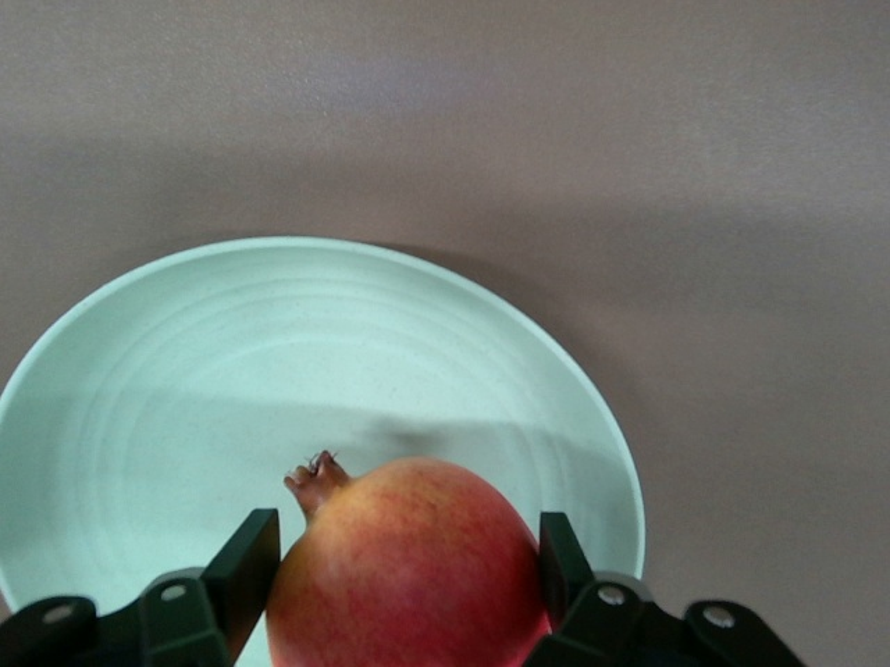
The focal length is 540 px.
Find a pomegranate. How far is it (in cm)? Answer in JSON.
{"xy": [409, 570], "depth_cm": 11.9}
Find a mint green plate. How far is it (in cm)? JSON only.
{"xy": [159, 416], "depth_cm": 19.2}
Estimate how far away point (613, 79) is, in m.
0.163
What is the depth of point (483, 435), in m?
0.194
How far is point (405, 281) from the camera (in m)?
0.167
